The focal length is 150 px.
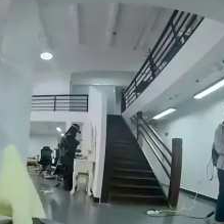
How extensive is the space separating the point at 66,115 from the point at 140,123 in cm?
281.9

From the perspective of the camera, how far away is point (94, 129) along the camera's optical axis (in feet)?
12.010

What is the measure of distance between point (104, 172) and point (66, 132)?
4.349ft

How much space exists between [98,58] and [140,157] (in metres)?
3.876

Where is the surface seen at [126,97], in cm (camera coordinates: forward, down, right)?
(654.9, -55.0, 55.7)

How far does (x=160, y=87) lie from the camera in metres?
3.983

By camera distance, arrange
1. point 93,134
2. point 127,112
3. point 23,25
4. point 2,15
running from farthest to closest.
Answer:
point 127,112 > point 93,134 > point 2,15 > point 23,25

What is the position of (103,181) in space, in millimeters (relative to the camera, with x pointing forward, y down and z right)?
(2759, 1245, -75)

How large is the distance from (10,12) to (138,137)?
15.415 ft

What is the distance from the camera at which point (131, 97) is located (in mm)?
6104

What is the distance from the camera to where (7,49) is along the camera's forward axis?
1.011 meters

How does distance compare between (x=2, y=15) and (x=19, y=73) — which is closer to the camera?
(x=19, y=73)

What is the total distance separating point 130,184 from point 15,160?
354.1cm

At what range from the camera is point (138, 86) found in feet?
18.220

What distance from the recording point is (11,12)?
1126 mm

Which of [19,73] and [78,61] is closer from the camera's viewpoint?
[19,73]

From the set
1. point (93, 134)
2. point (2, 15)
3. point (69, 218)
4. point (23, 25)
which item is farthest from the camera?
point (93, 134)

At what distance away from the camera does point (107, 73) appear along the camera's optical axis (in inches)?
259.90

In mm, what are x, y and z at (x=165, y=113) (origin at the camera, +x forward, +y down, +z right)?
(5140, 34, 1609)

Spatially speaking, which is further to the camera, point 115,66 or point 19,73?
point 115,66

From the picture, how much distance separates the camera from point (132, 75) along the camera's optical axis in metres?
6.613

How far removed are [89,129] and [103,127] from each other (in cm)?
109.6

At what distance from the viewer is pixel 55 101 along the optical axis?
6225 millimetres
